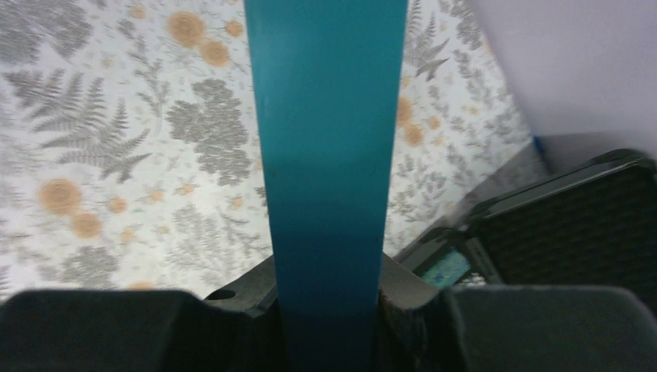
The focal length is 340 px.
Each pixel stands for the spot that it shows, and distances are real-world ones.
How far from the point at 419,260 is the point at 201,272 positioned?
0.37 m

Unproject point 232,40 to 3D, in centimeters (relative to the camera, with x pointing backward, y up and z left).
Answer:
(-40.4, 18.1, 12.1)

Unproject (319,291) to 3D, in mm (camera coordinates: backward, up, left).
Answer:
(-81, -24, 3)

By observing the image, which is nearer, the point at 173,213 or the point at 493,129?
the point at 173,213

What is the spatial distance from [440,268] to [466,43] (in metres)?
0.33

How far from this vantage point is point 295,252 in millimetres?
77

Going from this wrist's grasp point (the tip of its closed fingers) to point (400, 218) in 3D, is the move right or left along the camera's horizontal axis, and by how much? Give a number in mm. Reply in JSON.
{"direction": "right", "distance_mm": 101}

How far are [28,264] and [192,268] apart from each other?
393 millimetres

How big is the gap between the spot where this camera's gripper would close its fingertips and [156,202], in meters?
0.32

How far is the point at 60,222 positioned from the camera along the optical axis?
14.73 inches

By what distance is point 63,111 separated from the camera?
36.5cm

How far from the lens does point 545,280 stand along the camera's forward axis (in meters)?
0.08

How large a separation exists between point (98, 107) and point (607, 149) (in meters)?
0.64

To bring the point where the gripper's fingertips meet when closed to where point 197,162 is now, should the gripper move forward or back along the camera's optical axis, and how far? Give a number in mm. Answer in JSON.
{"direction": "forward", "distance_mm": 257}

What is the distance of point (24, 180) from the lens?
14.25 inches

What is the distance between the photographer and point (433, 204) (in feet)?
1.64

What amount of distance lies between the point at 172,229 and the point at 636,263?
574 mm

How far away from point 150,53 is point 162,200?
171 mm

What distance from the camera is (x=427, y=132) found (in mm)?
485

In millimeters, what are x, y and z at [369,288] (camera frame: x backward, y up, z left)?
(-80, -24, -9)

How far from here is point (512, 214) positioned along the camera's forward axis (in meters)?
0.44

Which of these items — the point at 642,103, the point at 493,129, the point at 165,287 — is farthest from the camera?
the point at 493,129

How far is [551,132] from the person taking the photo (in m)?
0.51

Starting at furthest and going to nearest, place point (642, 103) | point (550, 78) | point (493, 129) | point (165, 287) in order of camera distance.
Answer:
point (493, 129), point (550, 78), point (642, 103), point (165, 287)

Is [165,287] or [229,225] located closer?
[165,287]

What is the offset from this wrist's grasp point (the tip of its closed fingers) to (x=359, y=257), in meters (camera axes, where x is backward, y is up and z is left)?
(0.072, 0.003, -0.007)

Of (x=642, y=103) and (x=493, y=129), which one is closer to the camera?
(x=642, y=103)
